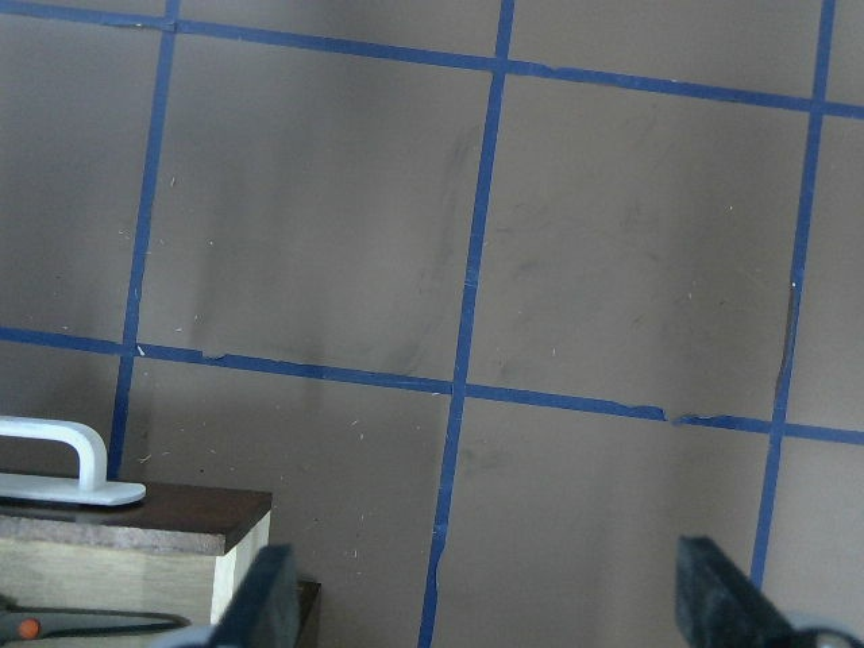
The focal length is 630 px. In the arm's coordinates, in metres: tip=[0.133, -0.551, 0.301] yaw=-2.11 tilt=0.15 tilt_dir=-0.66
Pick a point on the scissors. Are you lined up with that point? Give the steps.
Scissors: pixel (22, 624)
Where the gripper would land: (448, 423)
Error right in the picture ≈ -0.234 m
Error up in the picture ≈ -0.088 m
Picture right, in the arm's axes = (cos(yaw), sin(yaw)) = (cos(-2.11), sin(-2.11)) = (-0.513, -0.858)
Picture up, in the arm's axes = (-sin(yaw), cos(yaw)) = (0.858, -0.513)
Move = error right * picture right + error up * picture up = -0.234 * (-0.513, -0.858) + (-0.088) * (0.858, -0.513) = (0.045, 0.246) m
Goal = tip + move = (0.133, -0.551) + (0.045, 0.246) = (0.178, -0.305) m
Distance to move = sqrt(0.045^2 + 0.246^2) = 0.250 m
Lined up (within 0.02 m)? 0.250 >= 0.02, so no
